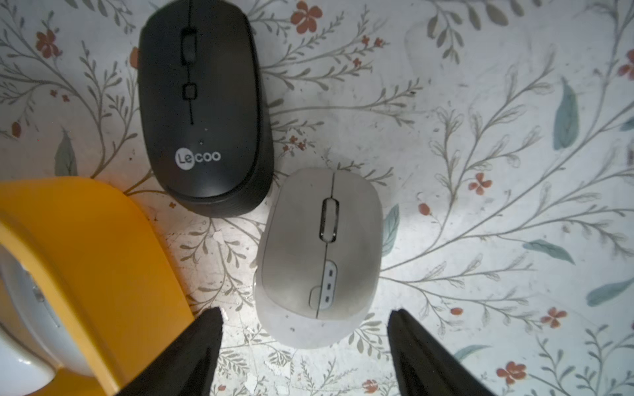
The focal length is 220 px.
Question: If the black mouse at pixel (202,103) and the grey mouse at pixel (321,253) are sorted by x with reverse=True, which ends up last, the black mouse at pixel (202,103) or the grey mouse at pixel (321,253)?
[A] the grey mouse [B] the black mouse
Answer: [B] the black mouse

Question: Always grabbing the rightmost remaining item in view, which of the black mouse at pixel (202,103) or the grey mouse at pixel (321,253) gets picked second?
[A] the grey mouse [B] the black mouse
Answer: [B] the black mouse

